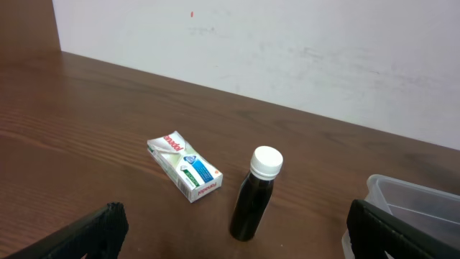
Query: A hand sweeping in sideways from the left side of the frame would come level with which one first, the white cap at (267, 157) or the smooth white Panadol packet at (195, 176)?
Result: the smooth white Panadol packet
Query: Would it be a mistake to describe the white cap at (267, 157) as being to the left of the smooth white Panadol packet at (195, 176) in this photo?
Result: yes
